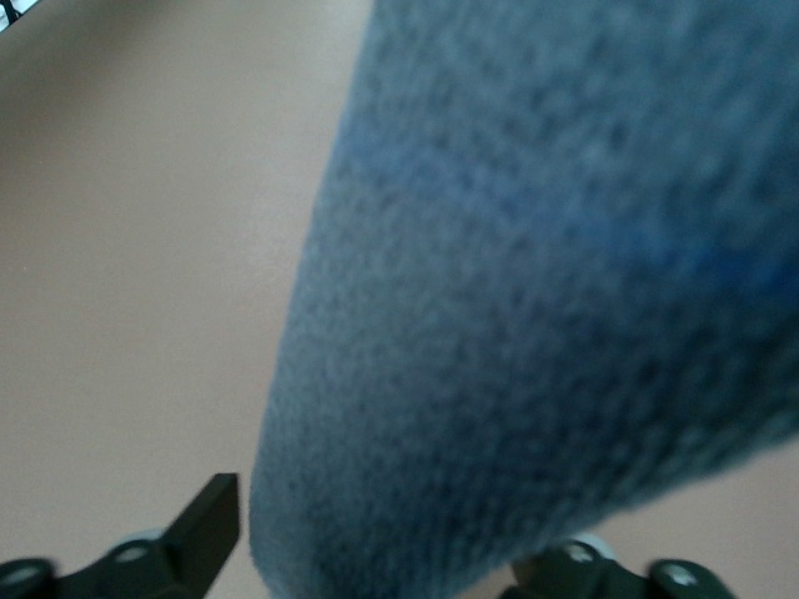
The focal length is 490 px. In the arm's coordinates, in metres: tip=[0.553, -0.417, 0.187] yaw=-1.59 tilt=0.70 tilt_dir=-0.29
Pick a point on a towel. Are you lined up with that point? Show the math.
Towel: pixel (542, 331)
Going straight down, the gripper lands at: (373, 487)
Gap right in the picture ≈ 0.010 m
Gap up in the picture ≈ -0.001 m
Picture right, in the arm's axes = (cos(yaw), sin(yaw)) = (cos(-1.59), sin(-1.59)) = (-0.019, -1.000)
Picture up, in the arm's axes = (-sin(yaw), cos(yaw)) = (1.000, -0.019)
Move = gap right × picture right + gap up × picture up = 0.010 × (-0.019, -1.000) + (-0.001) × (1.000, -0.019) = (-0.001, -0.010) m
New position = tip + move = (0.553, -0.417) + (-0.001, -0.010) = (0.552, -0.427) m
Length of the move = √((-0.001)² + (-0.010)²) = 0.010 m
Lined up (within 0.02 m)? 0.010 < 0.02, so yes
